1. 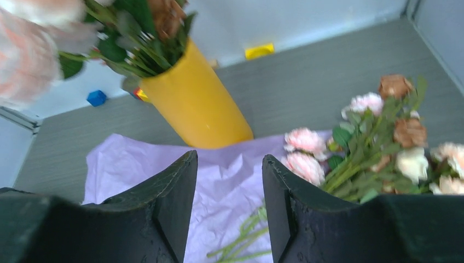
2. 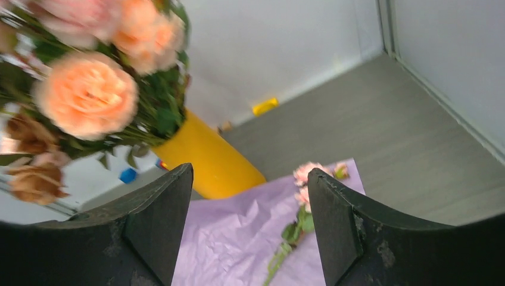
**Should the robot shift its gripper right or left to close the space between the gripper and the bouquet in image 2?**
left

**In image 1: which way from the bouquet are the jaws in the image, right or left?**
left

